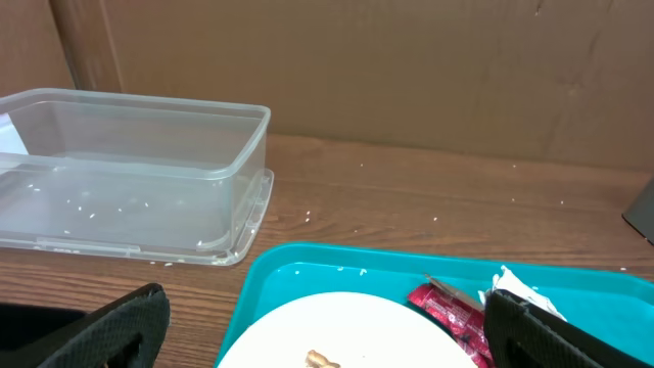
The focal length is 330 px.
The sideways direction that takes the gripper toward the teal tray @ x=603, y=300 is right.
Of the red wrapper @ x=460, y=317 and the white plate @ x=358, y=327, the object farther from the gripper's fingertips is the red wrapper.
